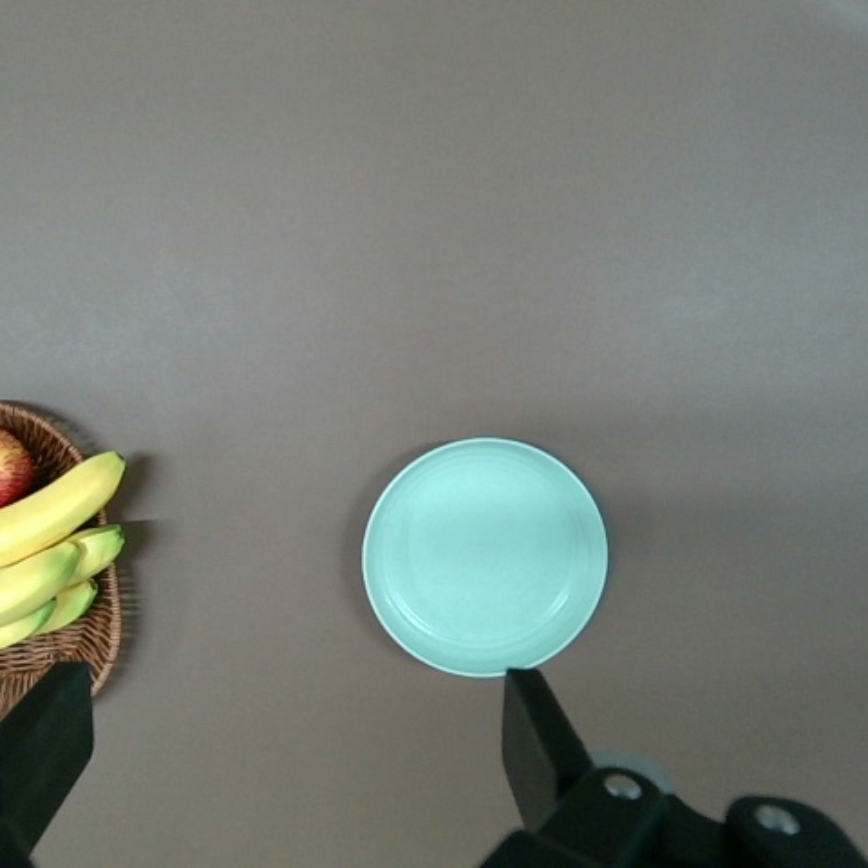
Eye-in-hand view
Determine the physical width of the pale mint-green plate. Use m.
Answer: 0.20 metres.
